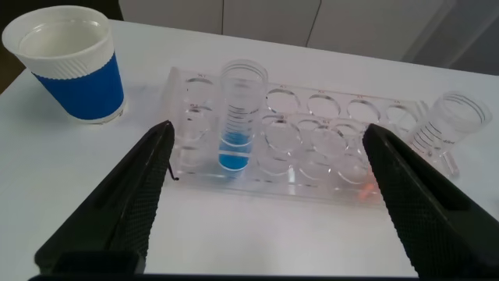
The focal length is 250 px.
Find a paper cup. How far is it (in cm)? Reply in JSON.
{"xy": [58, 38], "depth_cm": 21.5}
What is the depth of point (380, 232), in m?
0.23
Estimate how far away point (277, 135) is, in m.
0.21
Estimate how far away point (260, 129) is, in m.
0.21
